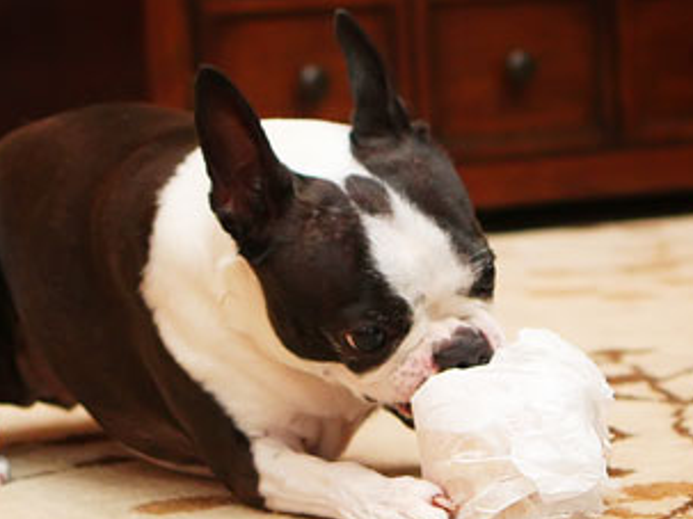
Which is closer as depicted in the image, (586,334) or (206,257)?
(206,257)

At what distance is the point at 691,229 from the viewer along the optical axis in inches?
117

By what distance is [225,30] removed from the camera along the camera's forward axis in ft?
9.45

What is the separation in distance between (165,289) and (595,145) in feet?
5.63

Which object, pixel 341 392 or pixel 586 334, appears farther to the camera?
pixel 586 334

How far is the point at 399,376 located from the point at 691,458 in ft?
0.95

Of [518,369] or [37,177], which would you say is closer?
[518,369]

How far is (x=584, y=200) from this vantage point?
3.27 m

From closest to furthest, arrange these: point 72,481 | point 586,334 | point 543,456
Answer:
1. point 543,456
2. point 72,481
3. point 586,334

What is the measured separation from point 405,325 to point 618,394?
0.49 metres

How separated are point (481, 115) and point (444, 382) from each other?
5.63 feet

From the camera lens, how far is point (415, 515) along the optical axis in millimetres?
1344

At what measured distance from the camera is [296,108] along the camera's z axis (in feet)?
9.55

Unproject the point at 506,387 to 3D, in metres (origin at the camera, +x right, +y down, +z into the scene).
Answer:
(0.10, 0.08, 1.35)

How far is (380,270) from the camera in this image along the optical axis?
4.40 feet

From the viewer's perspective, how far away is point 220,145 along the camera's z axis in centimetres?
137

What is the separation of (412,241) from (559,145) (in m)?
1.75

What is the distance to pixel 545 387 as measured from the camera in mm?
1359

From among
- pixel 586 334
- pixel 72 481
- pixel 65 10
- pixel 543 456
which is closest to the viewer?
pixel 543 456

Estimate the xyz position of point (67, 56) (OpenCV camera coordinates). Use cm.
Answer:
(-39, -28, 303)

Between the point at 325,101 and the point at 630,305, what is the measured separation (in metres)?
0.75

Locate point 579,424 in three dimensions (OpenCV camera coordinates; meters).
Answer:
(0.14, 0.10, 1.36)

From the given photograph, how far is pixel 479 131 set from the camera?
120 inches
